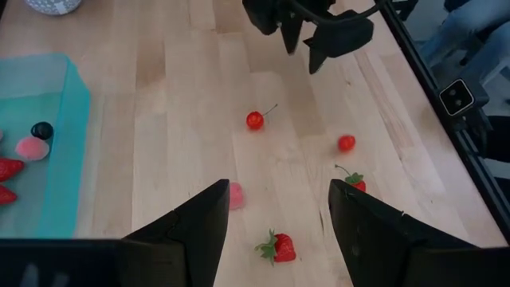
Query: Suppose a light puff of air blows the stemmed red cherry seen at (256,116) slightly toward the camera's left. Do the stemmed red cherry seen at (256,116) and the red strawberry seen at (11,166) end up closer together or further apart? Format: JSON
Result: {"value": "closer together"}
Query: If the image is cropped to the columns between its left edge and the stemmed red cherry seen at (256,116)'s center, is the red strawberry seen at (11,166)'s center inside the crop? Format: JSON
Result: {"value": "yes"}
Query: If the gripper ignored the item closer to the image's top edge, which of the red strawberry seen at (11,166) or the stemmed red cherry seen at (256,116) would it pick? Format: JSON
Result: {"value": "the red strawberry"}
